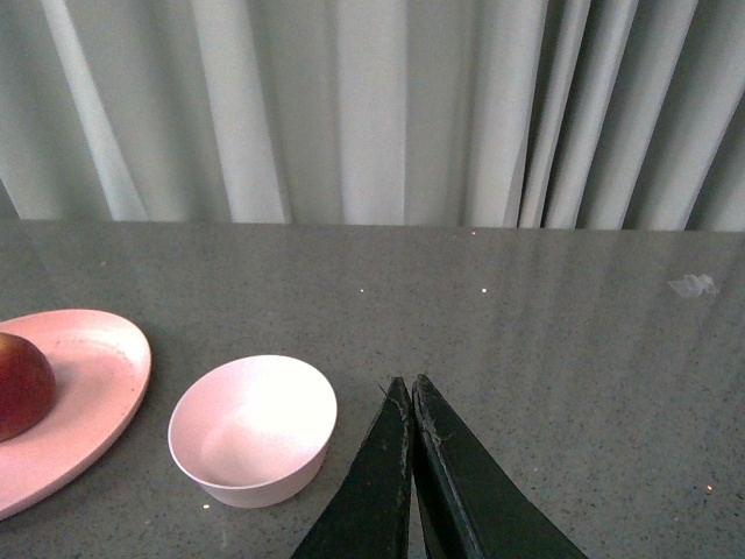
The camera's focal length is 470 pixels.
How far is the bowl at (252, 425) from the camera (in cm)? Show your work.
Real size ≈ 12.3 cm
Edges: (203, 488), (309, 365)
Size in pixels = √((309 − 203)² + (488 − 365)²) = 162 px
Distance = focal length × real size ÷ size in pixels = 470 × 12.3 ÷ 162 = 35.7 cm
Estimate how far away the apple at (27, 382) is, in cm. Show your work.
Real size ≈ 7.1 cm
Edges: (27, 340), (27, 429)
Size in pixels = 429 − 340 = 89 px
Distance = focal length × real size ÷ size in pixels = 470 × 7.1 ÷ 89 = 37.5 cm
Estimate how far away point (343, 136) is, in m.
0.639
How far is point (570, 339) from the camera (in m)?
0.480
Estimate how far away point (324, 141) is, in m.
0.659
